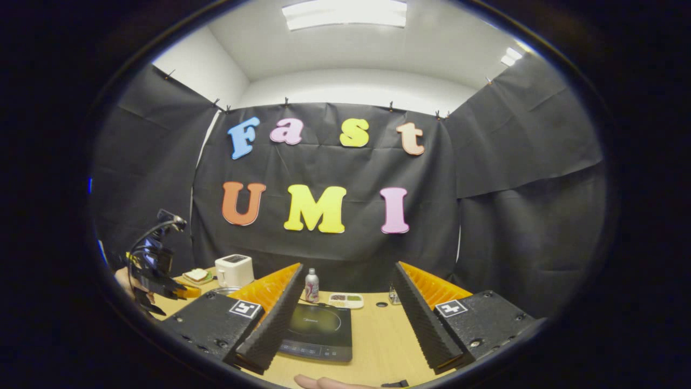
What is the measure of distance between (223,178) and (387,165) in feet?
3.868

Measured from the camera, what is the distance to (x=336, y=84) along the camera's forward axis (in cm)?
197.4

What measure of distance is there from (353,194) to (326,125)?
0.633 metres

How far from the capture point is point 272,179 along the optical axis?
1.049 meters

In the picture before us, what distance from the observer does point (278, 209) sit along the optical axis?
100.9cm

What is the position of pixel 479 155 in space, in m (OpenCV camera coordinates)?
(0.787, -0.292, 0.775)

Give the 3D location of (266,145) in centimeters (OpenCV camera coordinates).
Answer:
(-59.0, -43.7, 111.0)

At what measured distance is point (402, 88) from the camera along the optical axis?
193.6cm

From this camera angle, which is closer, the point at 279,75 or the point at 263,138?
the point at 263,138

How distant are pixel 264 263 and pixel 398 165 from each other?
1118mm

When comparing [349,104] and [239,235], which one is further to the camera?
[349,104]

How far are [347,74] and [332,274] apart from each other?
115.66 inches

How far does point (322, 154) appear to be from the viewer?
1130mm

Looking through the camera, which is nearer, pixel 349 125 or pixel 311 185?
pixel 311 185

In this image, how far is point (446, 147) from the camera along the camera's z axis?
1085 millimetres

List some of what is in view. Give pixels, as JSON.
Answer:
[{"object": "cooktop", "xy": [317, 329]}]

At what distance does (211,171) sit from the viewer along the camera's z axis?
1022 mm

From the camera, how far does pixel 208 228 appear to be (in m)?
0.913
